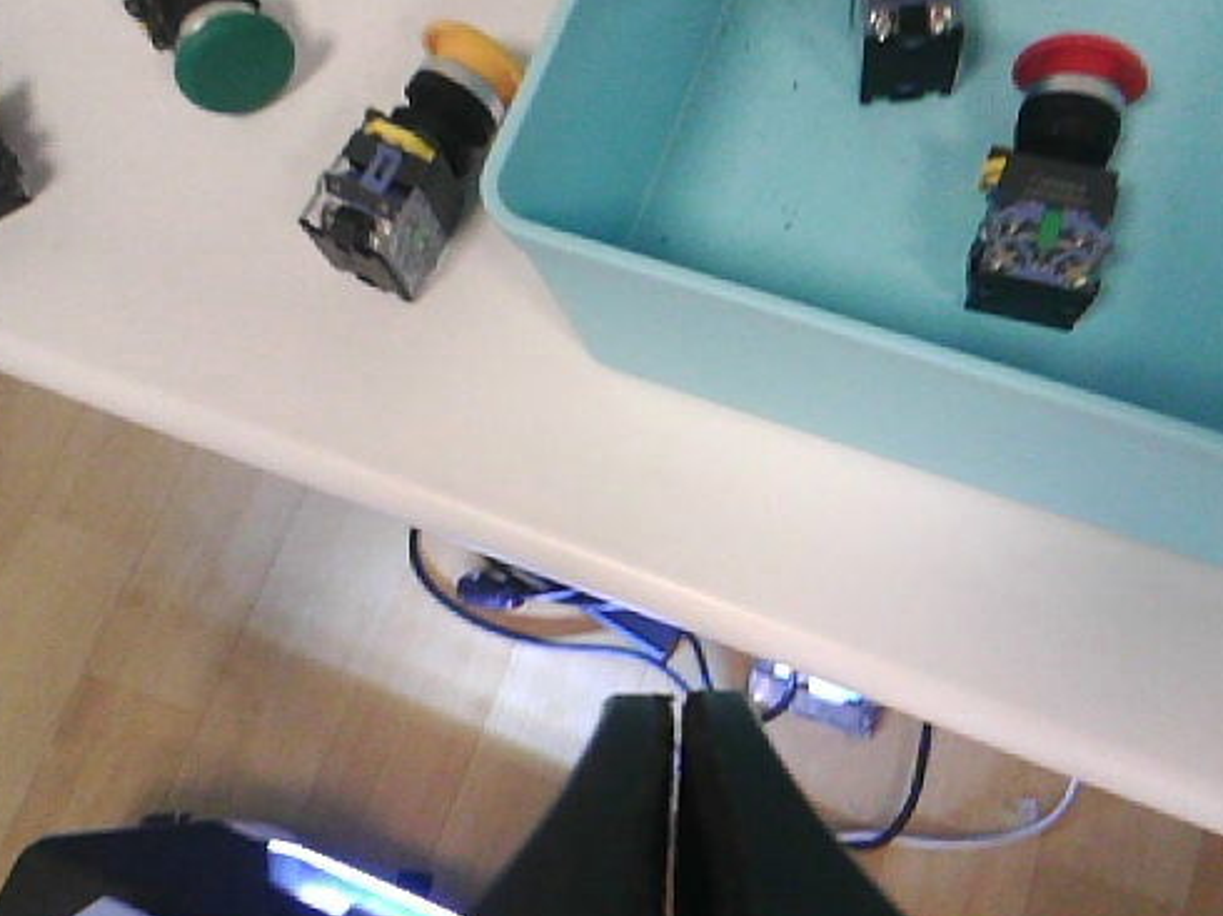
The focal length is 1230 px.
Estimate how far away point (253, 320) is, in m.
0.390
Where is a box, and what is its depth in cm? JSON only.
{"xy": [745, 233], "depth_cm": 38.5}
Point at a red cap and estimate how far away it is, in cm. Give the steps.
Pixel: (1089, 53)
Opposite edges: (1020, 56), (1147, 72)
Size in pixels = √((1147 − 1020)² + (72 − 56)²) = 128 px
Real size ≈ 3.6 cm
Distance from the camera = focal length × real size ÷ size in pixels = 1230 × 3.6 ÷ 128 = 34.6 cm
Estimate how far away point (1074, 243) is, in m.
0.344
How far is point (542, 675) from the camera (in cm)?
110.9
